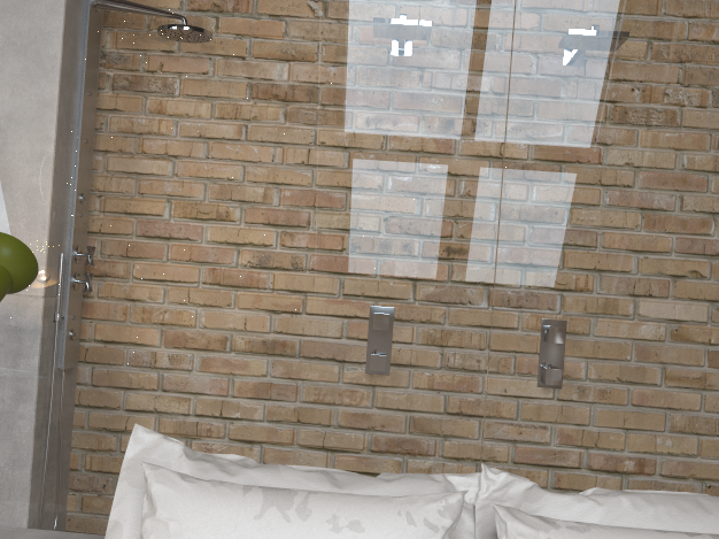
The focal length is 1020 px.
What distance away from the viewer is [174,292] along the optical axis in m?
2.70

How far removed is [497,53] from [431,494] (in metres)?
1.17

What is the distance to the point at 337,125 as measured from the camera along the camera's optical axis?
8.86 feet

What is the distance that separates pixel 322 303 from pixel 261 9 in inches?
31.4

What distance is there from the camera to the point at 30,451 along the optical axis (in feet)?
8.86

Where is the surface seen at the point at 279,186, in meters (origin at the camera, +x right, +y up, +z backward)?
(-0.21, 0.22, -2.70)

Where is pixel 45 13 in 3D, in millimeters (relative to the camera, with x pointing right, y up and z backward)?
(-845, 688, -2730)

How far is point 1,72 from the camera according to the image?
2730 mm

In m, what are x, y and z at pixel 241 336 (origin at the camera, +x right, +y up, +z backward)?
(-0.31, -0.18, -2.69)

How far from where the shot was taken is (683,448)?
8.70ft

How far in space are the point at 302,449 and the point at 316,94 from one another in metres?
0.94

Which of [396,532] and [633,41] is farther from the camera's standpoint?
[633,41]

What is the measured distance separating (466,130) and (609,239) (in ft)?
1.53

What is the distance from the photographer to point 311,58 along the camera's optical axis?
2706 millimetres

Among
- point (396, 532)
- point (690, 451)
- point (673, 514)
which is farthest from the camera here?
point (690, 451)

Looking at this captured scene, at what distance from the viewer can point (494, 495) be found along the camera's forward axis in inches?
95.9

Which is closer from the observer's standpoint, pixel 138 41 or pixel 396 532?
pixel 396 532

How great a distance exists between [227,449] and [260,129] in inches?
33.7

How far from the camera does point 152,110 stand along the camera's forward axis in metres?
2.71

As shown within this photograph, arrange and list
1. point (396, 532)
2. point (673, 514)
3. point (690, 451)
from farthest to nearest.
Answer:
1. point (690, 451)
2. point (673, 514)
3. point (396, 532)

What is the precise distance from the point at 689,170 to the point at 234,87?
121cm

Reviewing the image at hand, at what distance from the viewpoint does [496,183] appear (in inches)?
106

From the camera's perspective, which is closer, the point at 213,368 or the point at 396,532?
the point at 396,532
